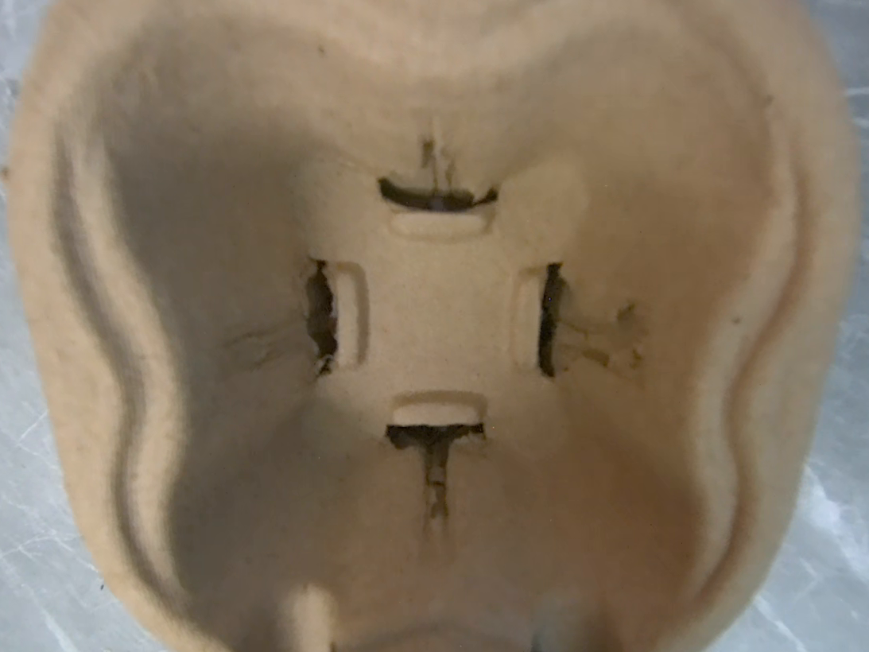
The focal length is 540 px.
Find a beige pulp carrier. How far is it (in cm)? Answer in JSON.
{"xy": [435, 182], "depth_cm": 9.6}
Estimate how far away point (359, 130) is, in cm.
8.1
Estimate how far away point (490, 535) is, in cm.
10.1
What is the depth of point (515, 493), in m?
0.108
